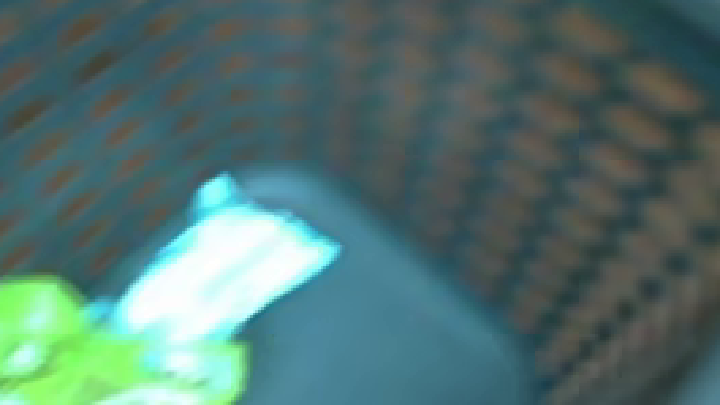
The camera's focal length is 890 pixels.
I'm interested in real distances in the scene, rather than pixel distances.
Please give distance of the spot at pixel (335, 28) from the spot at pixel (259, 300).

14.4 centimetres

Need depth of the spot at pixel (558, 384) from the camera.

43.9 centimetres

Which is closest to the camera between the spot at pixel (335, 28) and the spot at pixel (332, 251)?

the spot at pixel (335, 28)

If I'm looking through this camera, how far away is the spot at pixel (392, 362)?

47.0 centimetres

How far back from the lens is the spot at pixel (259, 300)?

46.9 centimetres

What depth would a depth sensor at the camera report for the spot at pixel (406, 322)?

48.3 centimetres

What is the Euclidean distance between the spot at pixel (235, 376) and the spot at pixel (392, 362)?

8.4 centimetres

